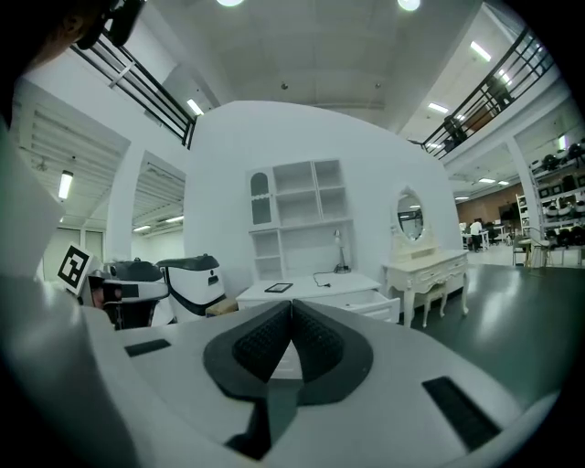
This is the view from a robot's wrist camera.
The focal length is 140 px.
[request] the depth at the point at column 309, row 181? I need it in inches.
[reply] It's roughly 57.6 in from the lens.
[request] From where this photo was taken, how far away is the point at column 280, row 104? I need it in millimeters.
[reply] It's 1643 mm away.
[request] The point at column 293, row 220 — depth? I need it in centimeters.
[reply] 146.6 cm or so.
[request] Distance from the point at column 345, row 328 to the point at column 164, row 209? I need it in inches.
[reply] ~192.6 in
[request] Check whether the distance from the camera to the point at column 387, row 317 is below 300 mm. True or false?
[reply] False.
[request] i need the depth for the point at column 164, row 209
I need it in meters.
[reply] The depth is 3.139 m.
